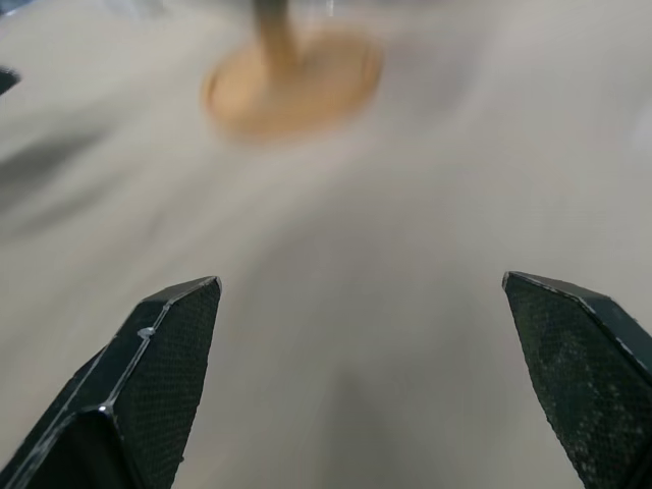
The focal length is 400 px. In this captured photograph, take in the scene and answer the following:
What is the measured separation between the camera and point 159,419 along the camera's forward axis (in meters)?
0.066

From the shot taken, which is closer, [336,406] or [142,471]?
[142,471]

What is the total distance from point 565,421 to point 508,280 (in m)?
0.034

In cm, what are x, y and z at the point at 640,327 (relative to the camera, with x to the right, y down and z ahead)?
(5.2, 1.4, 6.5)

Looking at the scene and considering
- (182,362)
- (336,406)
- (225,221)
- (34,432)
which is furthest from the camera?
(225,221)

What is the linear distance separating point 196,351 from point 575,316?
7.4 centimetres

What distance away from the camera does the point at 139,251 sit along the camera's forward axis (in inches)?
8.19

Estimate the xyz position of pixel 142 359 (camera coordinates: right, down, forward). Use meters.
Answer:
(-0.028, 0.018, 0.063)

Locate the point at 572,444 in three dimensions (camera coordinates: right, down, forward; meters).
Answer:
(0.047, 0.037, 0.074)

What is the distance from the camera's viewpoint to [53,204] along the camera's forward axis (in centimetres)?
24.8

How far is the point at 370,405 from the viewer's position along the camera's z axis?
128 millimetres

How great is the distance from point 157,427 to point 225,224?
0.149m

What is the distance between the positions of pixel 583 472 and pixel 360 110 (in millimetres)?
219

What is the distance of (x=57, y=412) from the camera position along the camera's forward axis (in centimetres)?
5.6

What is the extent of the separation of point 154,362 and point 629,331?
0.254 feet

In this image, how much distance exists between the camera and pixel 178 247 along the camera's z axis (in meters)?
0.203

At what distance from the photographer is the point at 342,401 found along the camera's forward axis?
0.430 feet

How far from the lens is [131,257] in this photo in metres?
0.206

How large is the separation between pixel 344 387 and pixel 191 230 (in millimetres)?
120

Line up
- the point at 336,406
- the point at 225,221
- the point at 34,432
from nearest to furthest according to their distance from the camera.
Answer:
the point at 34,432 < the point at 336,406 < the point at 225,221

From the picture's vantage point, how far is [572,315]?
0.073 metres

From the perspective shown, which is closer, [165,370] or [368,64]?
[165,370]

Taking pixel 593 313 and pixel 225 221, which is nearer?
pixel 593 313
